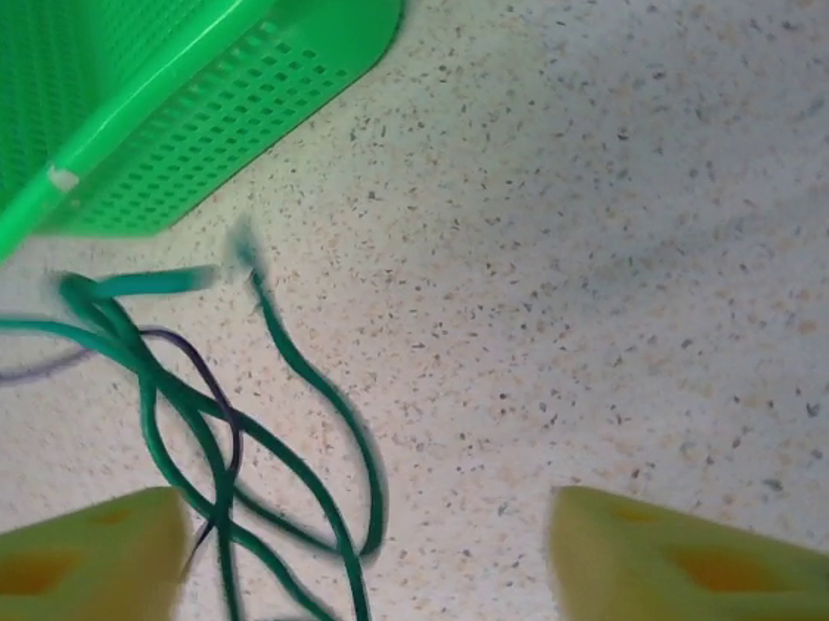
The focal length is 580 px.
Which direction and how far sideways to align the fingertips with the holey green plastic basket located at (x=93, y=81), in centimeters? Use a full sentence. Measured left/right from the fingertips, the holey green plastic basket located at (x=93, y=81) sits 17.4 cm left.
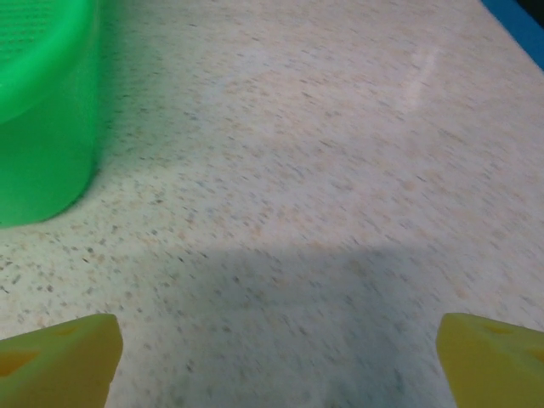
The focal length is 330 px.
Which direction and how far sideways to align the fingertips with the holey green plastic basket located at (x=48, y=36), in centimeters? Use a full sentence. Measured left/right from the fingertips, the holey green plastic basket located at (x=48, y=36) sits 7.4 cm left.
